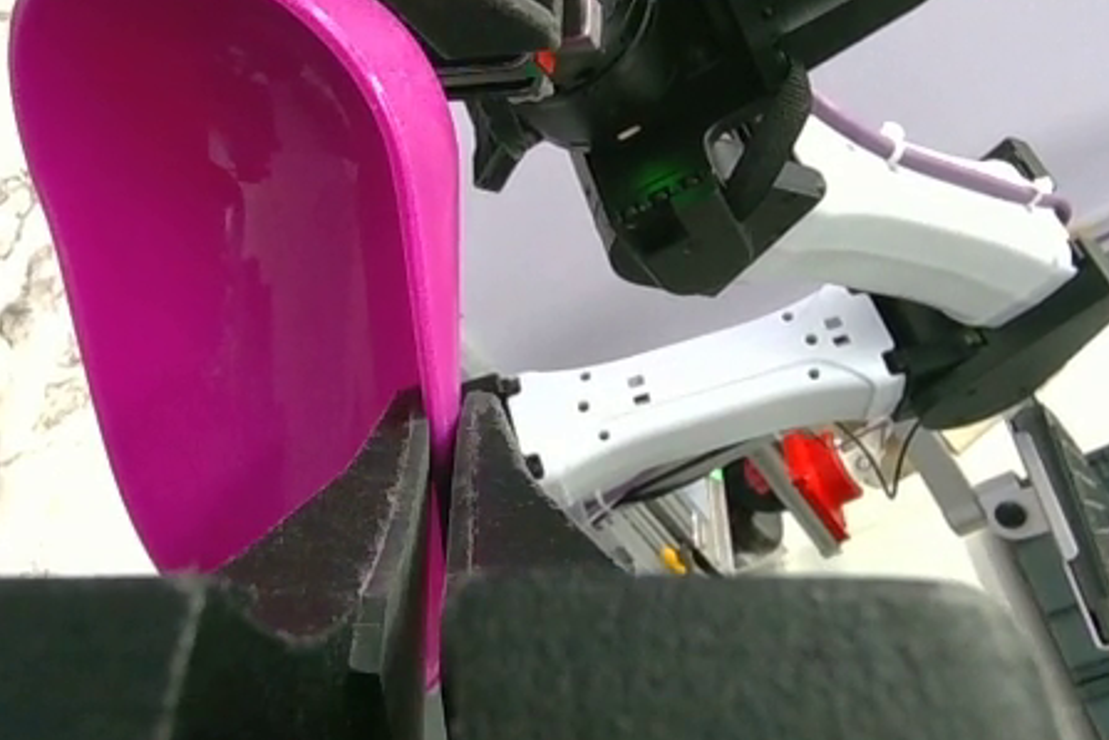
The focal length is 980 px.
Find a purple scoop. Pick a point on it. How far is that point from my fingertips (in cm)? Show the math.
Where the fingertips would meet: at (450, 416), depth ≈ 14.9 cm
Purple scoop: at (234, 125), depth ≈ 14.8 cm
Ahead = object depth - fingertip depth = 14.8 - 14.9 = -0.1 cm
Right of the fingertips ≈ -3.3 cm
Down from the fingertips ≈ -4.4 cm
Straight-line distance = √(ahead² + right² + down²) = √((-0.1)² + (-3.3)² + (-4.4)²) = 5.5 cm
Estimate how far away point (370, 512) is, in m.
0.10
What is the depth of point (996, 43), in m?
0.68
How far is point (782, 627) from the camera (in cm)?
3.4
